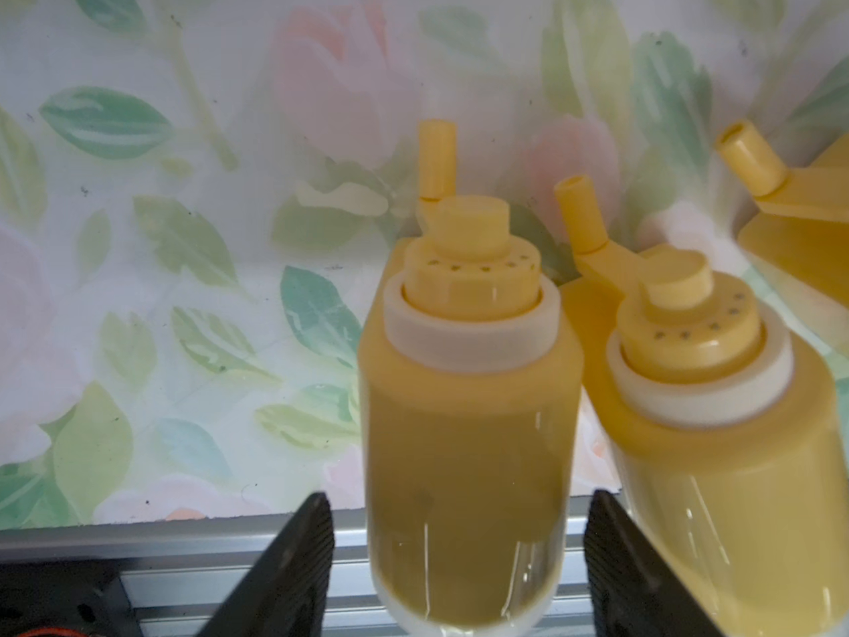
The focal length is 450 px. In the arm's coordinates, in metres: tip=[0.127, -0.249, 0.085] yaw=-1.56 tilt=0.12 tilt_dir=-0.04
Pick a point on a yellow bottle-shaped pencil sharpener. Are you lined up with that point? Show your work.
Yellow bottle-shaped pencil sharpener: at (712, 391)
Where the gripper would land: (464, 521)
Offset right in the image ~ 0.046 m
Offset up in the image ~ 0.032 m
Image right, in the arm's axes = (cos(yaw), sin(yaw)) = (cos(-1.56), sin(-1.56)) = (0.011, -1.000)
Image up, in the arm's axes = (-sin(yaw), cos(yaw)) = (1.000, 0.011)
Move = offset right * image right + offset up * image up = 0.046 * (0.011, -1.000) + 0.032 * (1.000, 0.011) = (0.033, -0.046) m
Target = tip + move = (0.127, -0.249) + (0.033, -0.046) = (0.160, -0.295) m
Length of the move = sqrt(0.033**2 + (-0.046)**2) = 0.057 m
Lined up (within 0.02 m)? 0.057 >= 0.02, so no
